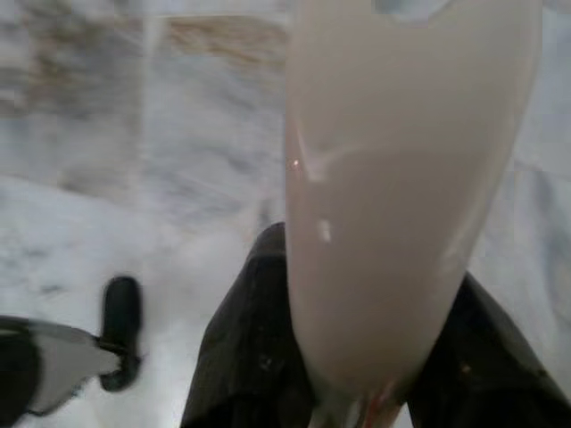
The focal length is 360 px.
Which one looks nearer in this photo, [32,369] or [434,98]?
[434,98]

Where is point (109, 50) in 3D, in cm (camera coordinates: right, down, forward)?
(-37.1, -33.8, 75.8)

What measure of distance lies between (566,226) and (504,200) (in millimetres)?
143

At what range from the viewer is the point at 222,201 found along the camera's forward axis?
26.30 inches

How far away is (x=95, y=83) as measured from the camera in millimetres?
757

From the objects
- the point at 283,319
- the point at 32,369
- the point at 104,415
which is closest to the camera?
the point at 283,319

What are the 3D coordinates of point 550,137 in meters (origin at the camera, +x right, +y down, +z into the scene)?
(0.596, -0.162, 0.801)

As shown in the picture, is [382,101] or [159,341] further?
[159,341]

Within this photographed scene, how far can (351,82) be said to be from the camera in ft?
0.203

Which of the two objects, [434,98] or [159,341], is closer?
[434,98]

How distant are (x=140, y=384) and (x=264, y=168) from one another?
449mm

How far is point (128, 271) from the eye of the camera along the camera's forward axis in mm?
654

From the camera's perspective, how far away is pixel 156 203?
2.191ft

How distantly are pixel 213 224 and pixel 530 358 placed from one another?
0.626m

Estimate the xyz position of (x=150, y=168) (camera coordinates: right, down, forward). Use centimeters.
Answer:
(-25.4, -8.0, 68.0)

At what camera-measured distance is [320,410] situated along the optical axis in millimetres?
62

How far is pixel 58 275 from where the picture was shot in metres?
0.654

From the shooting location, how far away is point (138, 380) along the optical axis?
0.639 m

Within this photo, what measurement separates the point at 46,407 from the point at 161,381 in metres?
0.287

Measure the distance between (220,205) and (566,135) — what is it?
78.0 centimetres

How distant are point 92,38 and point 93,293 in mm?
537

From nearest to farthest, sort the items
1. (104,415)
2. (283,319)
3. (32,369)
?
(283,319) < (32,369) < (104,415)

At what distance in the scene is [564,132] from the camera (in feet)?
2.640
